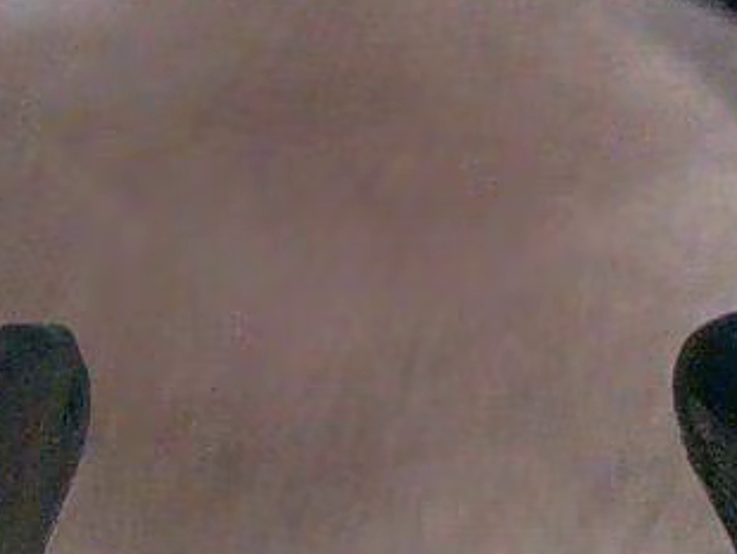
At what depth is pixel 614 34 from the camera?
593mm

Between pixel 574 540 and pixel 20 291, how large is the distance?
10.31 inches

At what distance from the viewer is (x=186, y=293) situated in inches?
17.04

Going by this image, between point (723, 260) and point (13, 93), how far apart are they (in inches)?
14.53

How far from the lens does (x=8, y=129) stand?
487mm

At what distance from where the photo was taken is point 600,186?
49.7cm

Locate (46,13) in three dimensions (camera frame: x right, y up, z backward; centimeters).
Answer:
(-18.8, 15.4, -56.0)

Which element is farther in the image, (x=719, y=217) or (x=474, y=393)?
(x=719, y=217)

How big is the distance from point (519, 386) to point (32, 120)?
0.276 m

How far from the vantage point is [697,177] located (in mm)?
516

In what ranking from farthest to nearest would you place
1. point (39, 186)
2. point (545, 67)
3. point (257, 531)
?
point (545, 67) → point (39, 186) → point (257, 531)

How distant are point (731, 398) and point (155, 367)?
1.136 feet

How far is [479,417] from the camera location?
415 mm

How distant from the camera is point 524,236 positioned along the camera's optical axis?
468 mm

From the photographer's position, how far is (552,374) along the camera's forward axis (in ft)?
1.402

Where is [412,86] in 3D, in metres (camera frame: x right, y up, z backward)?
(0.023, 0.101, -0.526)

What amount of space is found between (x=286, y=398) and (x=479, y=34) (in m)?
0.265

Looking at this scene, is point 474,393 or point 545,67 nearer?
point 474,393

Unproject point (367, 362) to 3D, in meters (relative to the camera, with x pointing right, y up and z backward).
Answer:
(-0.001, -0.037, -0.421)

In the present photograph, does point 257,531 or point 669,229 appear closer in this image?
point 257,531

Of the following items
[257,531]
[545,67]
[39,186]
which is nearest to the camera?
[257,531]

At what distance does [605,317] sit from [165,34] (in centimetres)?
28.5

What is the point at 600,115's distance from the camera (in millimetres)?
534
